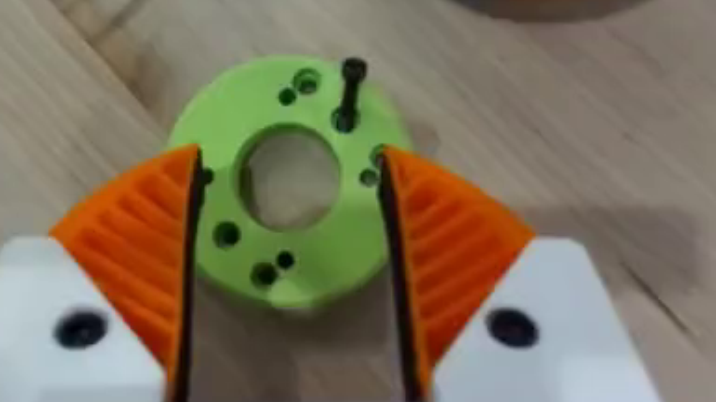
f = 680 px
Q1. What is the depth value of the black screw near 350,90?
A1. 22.4 cm.

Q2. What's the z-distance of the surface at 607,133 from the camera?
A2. 25.9 cm.

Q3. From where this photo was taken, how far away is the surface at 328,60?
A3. 25.7 cm.

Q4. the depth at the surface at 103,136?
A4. 25.1 cm.

